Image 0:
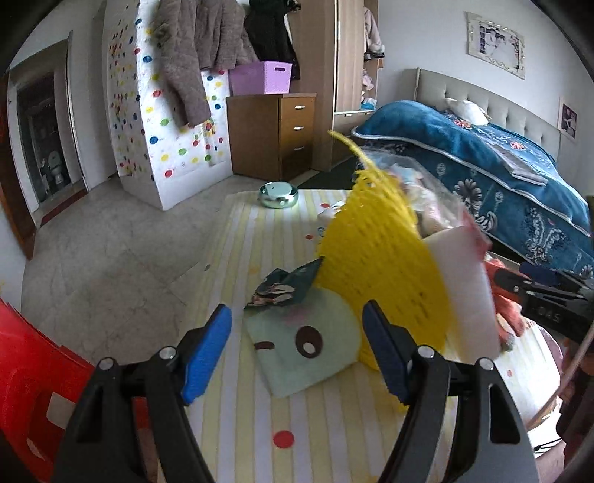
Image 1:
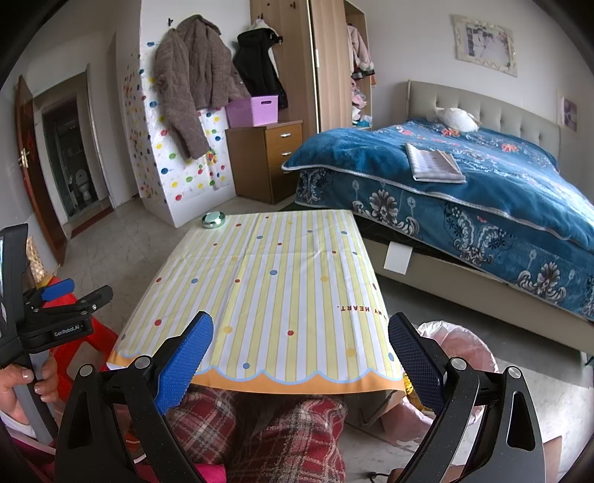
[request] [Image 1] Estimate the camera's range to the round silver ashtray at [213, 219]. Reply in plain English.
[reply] 59.2 cm, roughly.
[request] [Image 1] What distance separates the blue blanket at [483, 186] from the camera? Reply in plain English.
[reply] I'd estimate 43.6 cm.
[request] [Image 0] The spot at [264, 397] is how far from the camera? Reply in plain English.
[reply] Maybe 15.1 cm.
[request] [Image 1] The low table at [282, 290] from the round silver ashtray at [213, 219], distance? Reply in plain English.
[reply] approx 32.4 cm
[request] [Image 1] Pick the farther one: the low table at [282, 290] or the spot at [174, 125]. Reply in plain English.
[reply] That would be the spot at [174, 125].
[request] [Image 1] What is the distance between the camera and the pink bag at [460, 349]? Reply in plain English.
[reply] The depth is 43.9 cm.
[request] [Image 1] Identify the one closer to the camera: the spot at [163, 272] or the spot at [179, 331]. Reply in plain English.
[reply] The spot at [179, 331] is in front.
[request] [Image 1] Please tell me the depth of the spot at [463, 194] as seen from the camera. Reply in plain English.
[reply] 46.7 cm or so.
